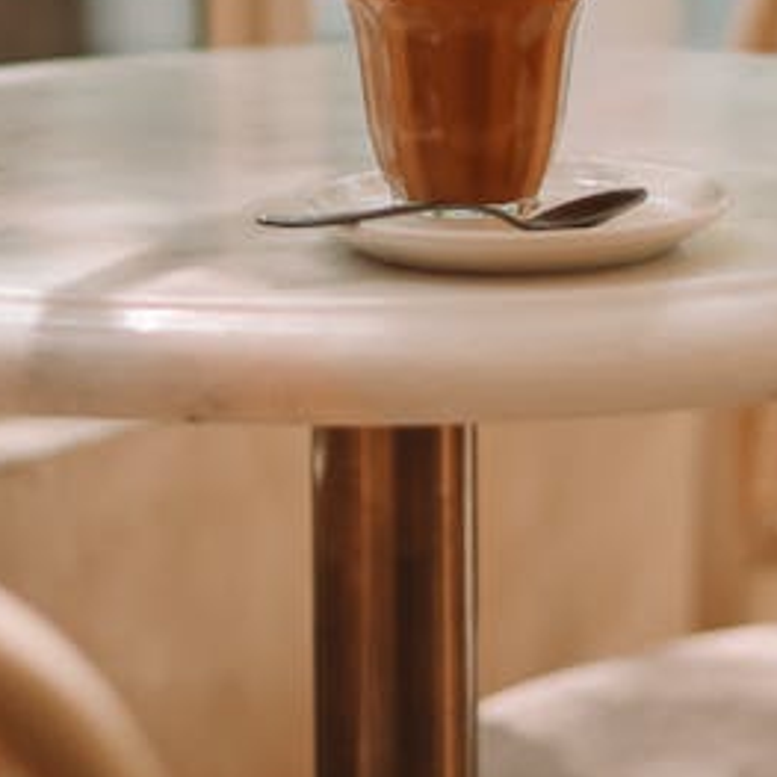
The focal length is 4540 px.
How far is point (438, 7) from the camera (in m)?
1.36
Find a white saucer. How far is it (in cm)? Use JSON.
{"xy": [533, 252], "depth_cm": 130.6}
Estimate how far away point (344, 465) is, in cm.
144.1
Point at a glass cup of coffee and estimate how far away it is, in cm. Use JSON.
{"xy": [465, 36], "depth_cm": 135.5}
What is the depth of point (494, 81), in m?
1.36
